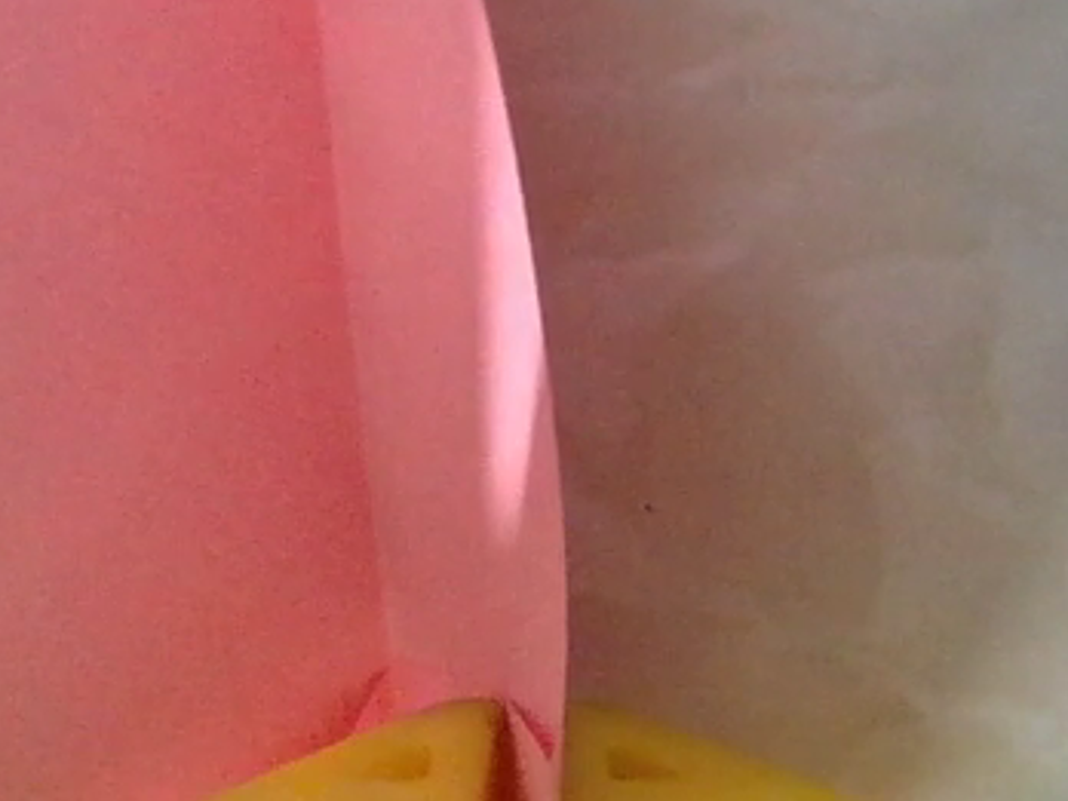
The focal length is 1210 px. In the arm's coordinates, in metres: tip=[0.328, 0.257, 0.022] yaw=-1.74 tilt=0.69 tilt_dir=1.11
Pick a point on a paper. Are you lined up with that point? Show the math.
Paper: at (41, 339)
Going straight down, the gripper lands at: (605, 696)
Offset right in the image ≈ -0.037 m
Offset up in the image ≈ 0.031 m
Image right, in the arm's axes = (cos(yaw), sin(yaw)) = (cos(-1.74), sin(-1.74)) = (-0.168, -0.986)
Image up, in the arm's axes = (-sin(yaw), cos(yaw)) = (0.986, -0.168)
Move = offset right · image right + offset up · image up = -0.037 · (-0.168, -0.986) + 0.031 · (0.986, -0.168) = (0.037, 0.031) m
Goal = tip + move = (0.328, 0.257) + (0.037, 0.031) = (0.365, 0.288) m
Distance to move = √(0.037² + 0.031²) = 0.048 m
Lined up (within 0.02 m)? 0.048 ≥ 0.02, so no
